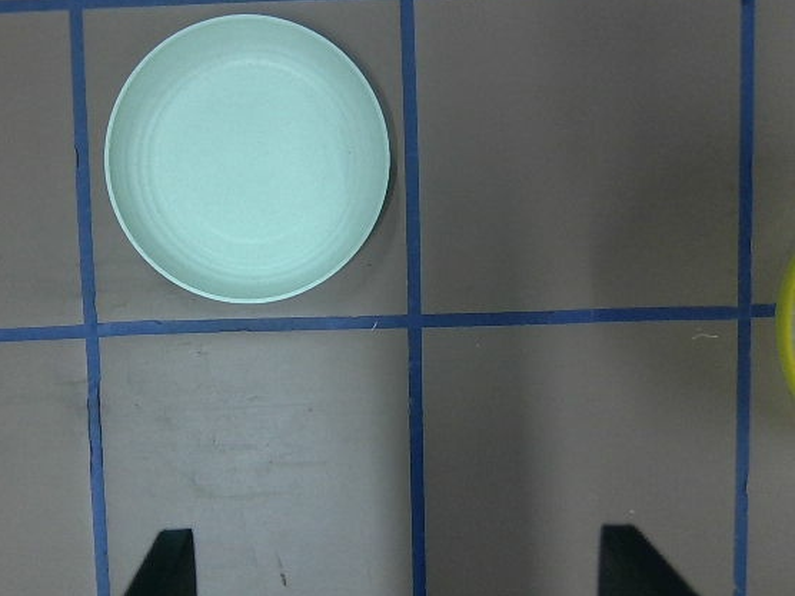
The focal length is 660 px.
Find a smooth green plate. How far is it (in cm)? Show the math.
Location: (246, 142)
Endpoints: (183, 30), (311, 287)
Span in the image = √((311 - 183)² + (287 - 30)²) = 287 px
Actual span ≈ 19.9 cm
Distance from the camera = focal length × actual span / span in the image = 660 × 19.9 / 287 = 45.8 cm
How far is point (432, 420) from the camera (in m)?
0.497
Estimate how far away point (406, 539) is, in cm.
50.3
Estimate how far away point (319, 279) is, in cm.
46.3
